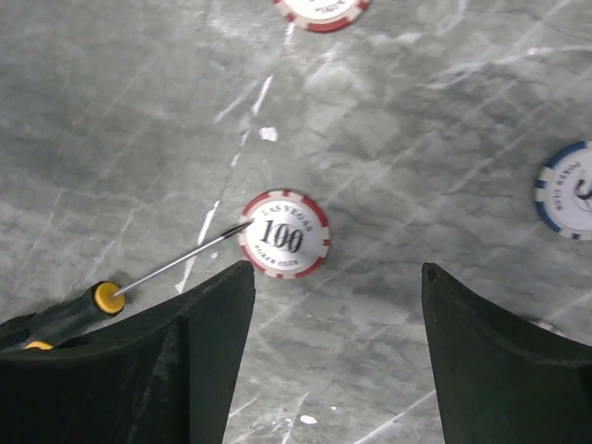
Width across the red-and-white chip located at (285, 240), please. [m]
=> I'd put it at 0.040 meters.
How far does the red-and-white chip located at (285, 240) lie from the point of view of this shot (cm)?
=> Roughly 17.4 centimeters from the viewpoint.
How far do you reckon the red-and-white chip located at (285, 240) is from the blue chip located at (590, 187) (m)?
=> Somewhere around 0.126 meters.
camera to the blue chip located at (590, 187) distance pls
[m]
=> About 0.157 meters.
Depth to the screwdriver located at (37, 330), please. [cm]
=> The camera is 17.8 centimeters from the screwdriver located at (37, 330).
